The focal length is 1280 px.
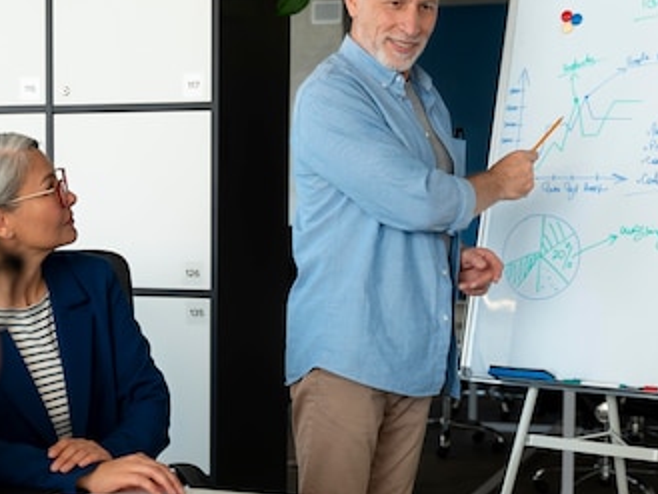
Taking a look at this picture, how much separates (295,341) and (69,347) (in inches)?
22.9

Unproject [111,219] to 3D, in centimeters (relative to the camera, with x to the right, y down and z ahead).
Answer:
(-68, -9, 403)

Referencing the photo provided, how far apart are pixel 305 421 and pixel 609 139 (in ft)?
3.19

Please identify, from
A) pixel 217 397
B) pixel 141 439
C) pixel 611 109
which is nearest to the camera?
pixel 141 439

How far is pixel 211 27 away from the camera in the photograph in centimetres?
389

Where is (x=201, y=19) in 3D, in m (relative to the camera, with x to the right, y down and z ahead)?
(-0.38, -0.68, 3.90)

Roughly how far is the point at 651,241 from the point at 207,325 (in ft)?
4.90

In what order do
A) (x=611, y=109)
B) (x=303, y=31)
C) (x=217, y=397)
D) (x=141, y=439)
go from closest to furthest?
1. (x=141, y=439)
2. (x=611, y=109)
3. (x=217, y=397)
4. (x=303, y=31)

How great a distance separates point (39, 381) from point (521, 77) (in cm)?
144

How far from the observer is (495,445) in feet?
22.6

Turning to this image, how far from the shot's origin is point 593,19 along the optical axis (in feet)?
10.2

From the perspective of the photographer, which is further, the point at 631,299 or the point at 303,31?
the point at 303,31

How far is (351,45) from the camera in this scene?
9.72 ft

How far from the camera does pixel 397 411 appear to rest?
294cm

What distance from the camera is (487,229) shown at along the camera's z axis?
316 centimetres

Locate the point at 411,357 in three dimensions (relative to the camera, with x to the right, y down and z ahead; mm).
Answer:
(184, 247, 2866)

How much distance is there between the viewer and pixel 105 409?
2.63 metres

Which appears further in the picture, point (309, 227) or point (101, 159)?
point (101, 159)

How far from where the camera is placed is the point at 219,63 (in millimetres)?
3876

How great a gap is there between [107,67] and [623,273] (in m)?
1.87

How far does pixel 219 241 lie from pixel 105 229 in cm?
41

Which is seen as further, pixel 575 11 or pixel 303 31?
pixel 303 31

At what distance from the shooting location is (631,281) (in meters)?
2.91
